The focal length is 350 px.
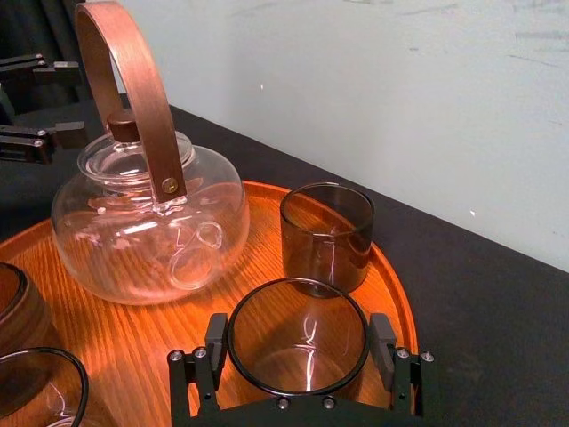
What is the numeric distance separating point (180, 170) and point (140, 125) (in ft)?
0.114

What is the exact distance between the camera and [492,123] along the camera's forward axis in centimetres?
28.2

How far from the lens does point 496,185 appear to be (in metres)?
0.299

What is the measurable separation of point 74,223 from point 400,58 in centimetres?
29.8

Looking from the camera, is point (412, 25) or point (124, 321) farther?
point (412, 25)

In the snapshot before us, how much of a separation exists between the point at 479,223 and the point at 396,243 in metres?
0.085

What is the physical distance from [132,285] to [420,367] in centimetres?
18.0

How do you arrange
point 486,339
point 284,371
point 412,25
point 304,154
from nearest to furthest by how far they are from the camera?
1. point 284,371
2. point 486,339
3. point 412,25
4. point 304,154

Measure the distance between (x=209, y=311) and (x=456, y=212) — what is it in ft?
0.810

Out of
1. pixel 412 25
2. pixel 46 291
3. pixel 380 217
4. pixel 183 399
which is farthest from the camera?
pixel 380 217

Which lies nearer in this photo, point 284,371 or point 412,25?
point 284,371

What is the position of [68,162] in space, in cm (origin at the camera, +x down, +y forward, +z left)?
(-7.7, 47.1, 29.5)

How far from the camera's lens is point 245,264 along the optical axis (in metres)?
0.290

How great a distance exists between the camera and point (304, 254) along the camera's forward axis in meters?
0.244

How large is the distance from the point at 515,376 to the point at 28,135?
34.9 centimetres

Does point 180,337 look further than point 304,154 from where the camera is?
No

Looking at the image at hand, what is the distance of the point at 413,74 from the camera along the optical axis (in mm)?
313

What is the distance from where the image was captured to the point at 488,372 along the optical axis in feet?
0.683

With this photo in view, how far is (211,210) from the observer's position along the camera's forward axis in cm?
23.8

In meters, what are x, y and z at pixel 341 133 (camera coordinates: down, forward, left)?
(-0.098, 0.402, -0.064)

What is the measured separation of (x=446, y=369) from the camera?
21.1cm

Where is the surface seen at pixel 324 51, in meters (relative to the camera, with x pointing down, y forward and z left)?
(-0.180, 0.374, -0.040)

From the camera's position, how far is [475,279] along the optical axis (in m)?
0.271
